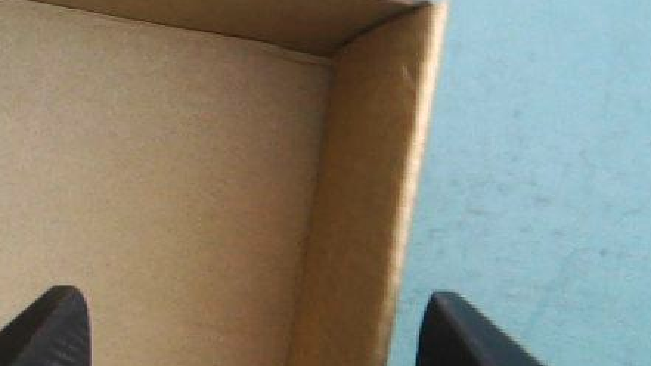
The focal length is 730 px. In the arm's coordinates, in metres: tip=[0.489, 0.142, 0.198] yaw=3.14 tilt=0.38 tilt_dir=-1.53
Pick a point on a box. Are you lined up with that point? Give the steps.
Box: pixel (27, 105)
Spot straight below the gripper: (254, 254)
Gap right in the picture ≈ -0.073 m
Gap up in the picture ≈ 0.046 m
Picture right, in the arm's axes = (cos(yaw), sin(yaw)) = (cos(3.14), sin(3.14)) = (-1.000, 0.002)
Picture up, in the arm's axes = (-sin(yaw), cos(yaw)) = (-0.002, -1.000)
Move = gap right × picture right + gap up × picture up = -0.073 × (-1.000, 0.002) + 0.046 × (-0.002, -1.000) = (0.073, -0.046) m
New position = tip + move = (0.489, 0.142) + (0.073, -0.046) = (0.562, 0.096) m
Length of the move = √(0.073² + (-0.046)²) = 0.086 m
Lined up (within 0.02 m)? 0.086 ≥ 0.02, so no
